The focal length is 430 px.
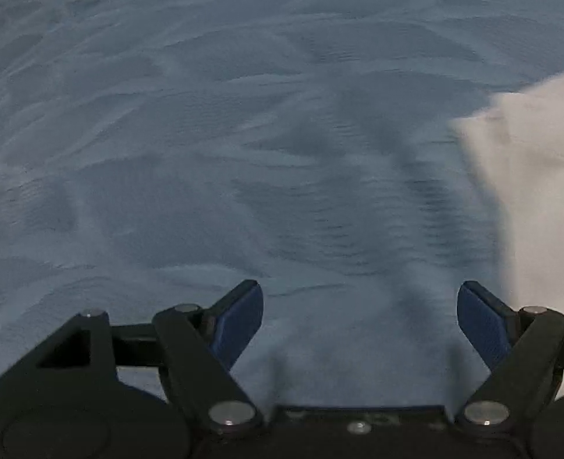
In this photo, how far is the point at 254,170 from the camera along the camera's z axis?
0.27m

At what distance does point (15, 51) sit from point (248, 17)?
0.40 meters

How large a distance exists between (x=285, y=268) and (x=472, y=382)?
106 millimetres

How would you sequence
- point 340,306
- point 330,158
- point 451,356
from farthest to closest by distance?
1. point 330,158
2. point 340,306
3. point 451,356

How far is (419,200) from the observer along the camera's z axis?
0.747 feet

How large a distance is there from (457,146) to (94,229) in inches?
9.32

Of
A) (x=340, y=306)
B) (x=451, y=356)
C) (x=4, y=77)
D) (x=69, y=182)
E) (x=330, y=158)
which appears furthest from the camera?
(x=4, y=77)

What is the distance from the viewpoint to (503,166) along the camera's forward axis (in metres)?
0.22

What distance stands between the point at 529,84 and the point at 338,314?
8.53 inches

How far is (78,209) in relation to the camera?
28.9 centimetres

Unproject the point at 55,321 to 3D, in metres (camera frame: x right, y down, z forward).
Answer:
(-0.140, 0.057, 0.238)

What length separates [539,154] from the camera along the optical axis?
217mm

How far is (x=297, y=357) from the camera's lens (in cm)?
19.3

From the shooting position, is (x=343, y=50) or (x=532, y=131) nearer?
(x=532, y=131)

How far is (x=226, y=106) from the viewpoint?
0.32 metres

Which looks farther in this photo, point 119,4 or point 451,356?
point 119,4

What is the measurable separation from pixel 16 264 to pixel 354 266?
237 millimetres

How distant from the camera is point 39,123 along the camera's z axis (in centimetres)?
38.3

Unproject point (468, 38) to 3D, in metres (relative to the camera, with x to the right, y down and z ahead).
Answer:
(0.147, -0.155, 0.308)

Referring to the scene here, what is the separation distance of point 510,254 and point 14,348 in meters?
0.29

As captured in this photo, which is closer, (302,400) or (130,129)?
(302,400)

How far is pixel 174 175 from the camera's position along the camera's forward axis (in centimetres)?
28.6

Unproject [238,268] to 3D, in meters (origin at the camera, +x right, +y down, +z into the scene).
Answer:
(-0.023, 0.021, 0.230)
